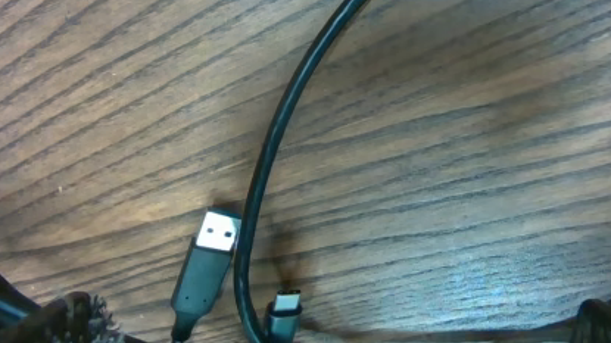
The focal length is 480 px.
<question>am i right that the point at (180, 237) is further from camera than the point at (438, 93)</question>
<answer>yep</answer>
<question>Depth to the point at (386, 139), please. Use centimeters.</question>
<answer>14.4cm</answer>
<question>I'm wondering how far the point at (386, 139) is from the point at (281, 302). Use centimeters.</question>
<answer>6.6cm</answer>
